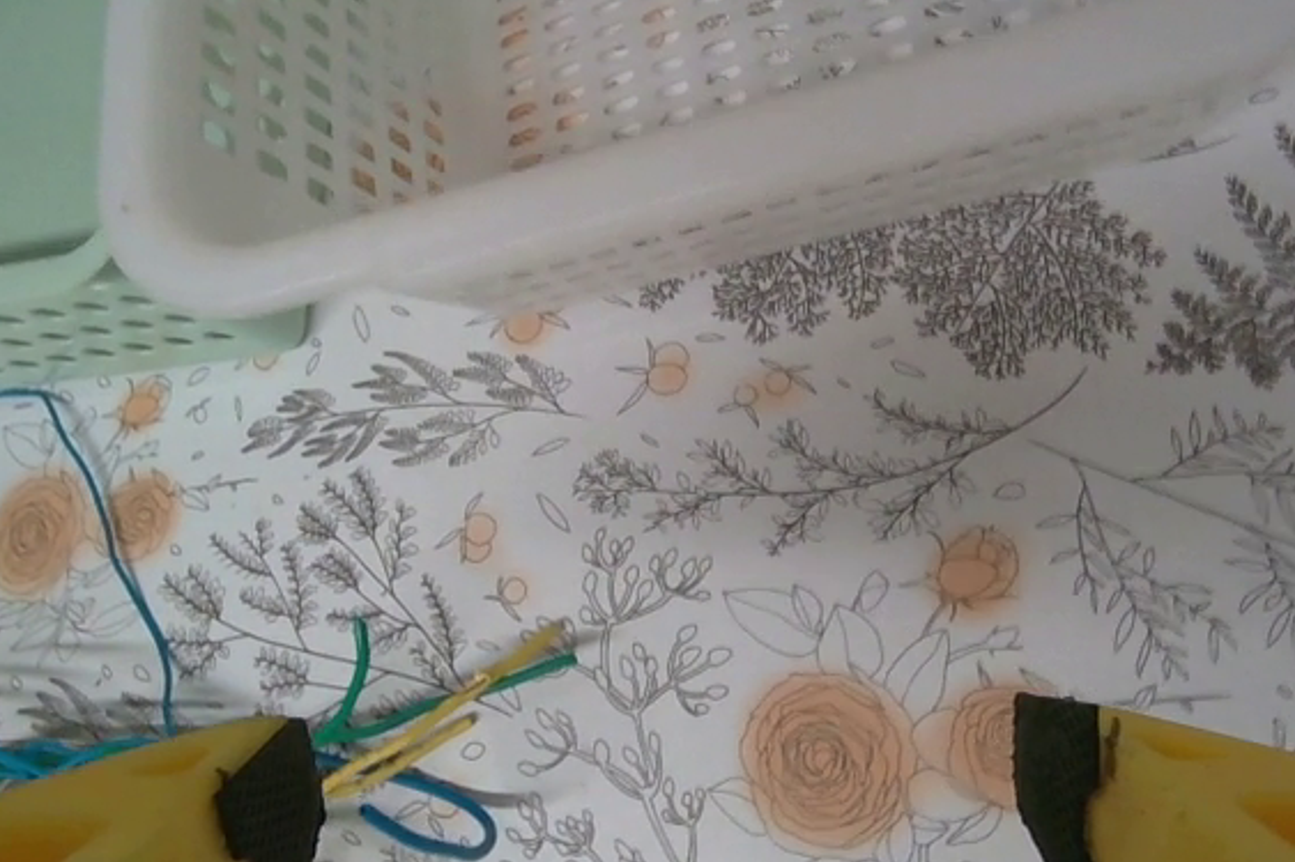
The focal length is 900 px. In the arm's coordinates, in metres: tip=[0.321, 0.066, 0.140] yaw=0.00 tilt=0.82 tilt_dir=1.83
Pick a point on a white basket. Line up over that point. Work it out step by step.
White basket: at (350, 42)
Where the gripper would land: (821, 741)
Offset right in the picture ≈ -0.104 m
Offset up in the picture ≈ 0.177 m
Picture right, in the arm's axes = (cos(yaw), sin(yaw)) = (cos(0.00), sin(0.00)) = (1.000, 0.000)
Picture up, in the arm's axes = (-sin(yaw), cos(yaw)) = (0.000, 1.000)
Move = offset right × picture right + offset up × picture up = -0.104 × (1.000, 0.000) + 0.177 × (0.000, 1.000) = (-0.104, 0.177) m
New position = tip + move = (0.321, 0.066) + (-0.104, 0.177) = (0.217, 0.243) m
Length of the move = √((-0.104)² + 0.177²) = 0.205 m
Lined up before the move (within 0.02 m)? 0.205 ≥ 0.02, so no
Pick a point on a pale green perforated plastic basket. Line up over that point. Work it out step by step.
Pale green perforated plastic basket: at (24, 297)
Where the gripper would land: (821, 741)
Offset right in the picture ≈ -0.166 m
Offset up in the picture ≈ 0.100 m
Picture right, in the arm's axes = (cos(yaw), sin(yaw)) = (cos(0.00), sin(0.00)) = (1.000, 0.000)
Picture up, in the arm's axes = (-sin(yaw), cos(yaw)) = (0.000, 1.000)
Move = offset right × picture right + offset up × picture up = -0.166 × (1.000, 0.000) + 0.100 × (0.000, 1.000) = (-0.166, 0.100) m
New position = tip + move = (0.321, 0.066) + (-0.166, 0.100) = (0.155, 0.166) m
Length of the move = √((-0.166)² + 0.100²) = 0.194 m
Lined up before the move (within 0.02 m)? 0.194 ≥ 0.02, so no
